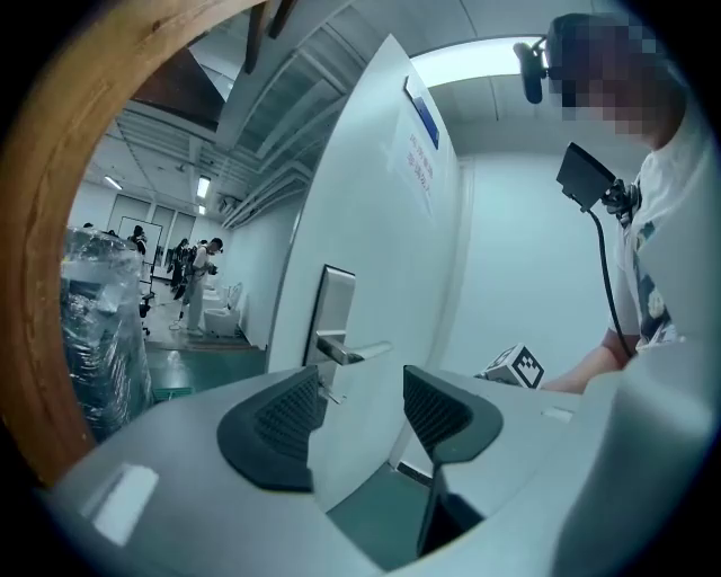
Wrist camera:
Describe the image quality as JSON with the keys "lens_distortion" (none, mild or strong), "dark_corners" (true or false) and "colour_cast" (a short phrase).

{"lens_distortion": "strong", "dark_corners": true, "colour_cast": "cool blue-green"}

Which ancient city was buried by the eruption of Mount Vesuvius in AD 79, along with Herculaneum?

Pompeii

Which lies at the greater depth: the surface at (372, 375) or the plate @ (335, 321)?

the surface at (372, 375)

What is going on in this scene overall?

A gripper with dark ridged finger pads is in front of a white door with a metal lever handle, which stands open. A person wearing head-mounted gear is on the right, with a screen-like device mounted nearby and a cube bearing a black-and-white marker by their hand. Through the doorway on the left is a large room with a green floor, plastic-wrapped goods and other people in the background.

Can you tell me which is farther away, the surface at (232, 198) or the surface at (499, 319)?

the surface at (232, 198)

